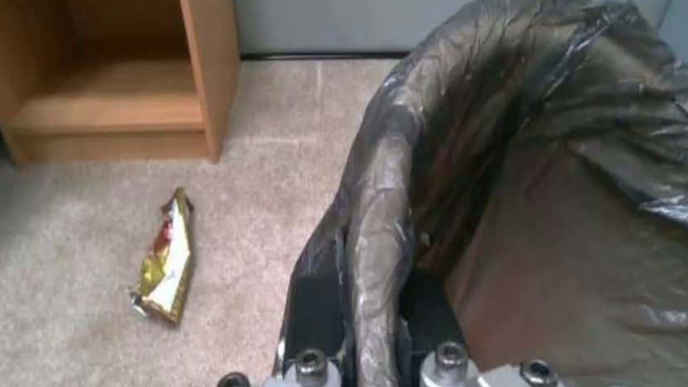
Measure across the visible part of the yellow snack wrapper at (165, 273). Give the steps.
Actual span ≈ 17.9 cm
Edges: (152, 314), (189, 201)
Span in the image = √((189 − 152)² + (314 − 201)²) = 119 px
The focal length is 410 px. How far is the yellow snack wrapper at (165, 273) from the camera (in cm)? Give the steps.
Distance from the camera = focal length × actual span / span in the image = 410 × 17.9 / 119 = 61.7 cm
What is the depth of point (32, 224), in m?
0.692
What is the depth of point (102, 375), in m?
0.543
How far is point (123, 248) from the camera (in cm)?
66.9
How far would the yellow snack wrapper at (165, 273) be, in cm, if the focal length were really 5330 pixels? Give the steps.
Distance from the camera = focal length × actual span / span in the image = 5330 × 17.9 / 119 = 801.7 cm
